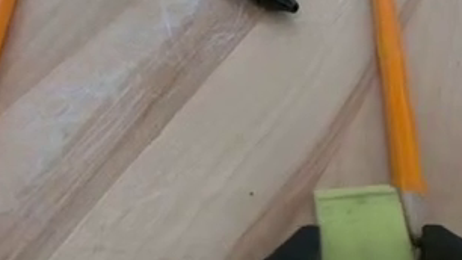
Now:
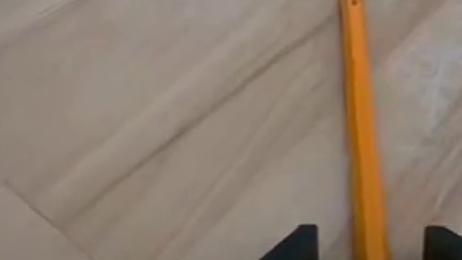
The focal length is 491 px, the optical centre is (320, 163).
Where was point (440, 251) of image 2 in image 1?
on the gripper
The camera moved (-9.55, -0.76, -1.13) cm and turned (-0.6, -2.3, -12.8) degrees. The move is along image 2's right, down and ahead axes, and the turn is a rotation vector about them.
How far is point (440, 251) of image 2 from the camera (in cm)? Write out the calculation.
Same point in image 1: it moves with the camera, so can't triangulate
Depth by eye ≈ 9.2 cm
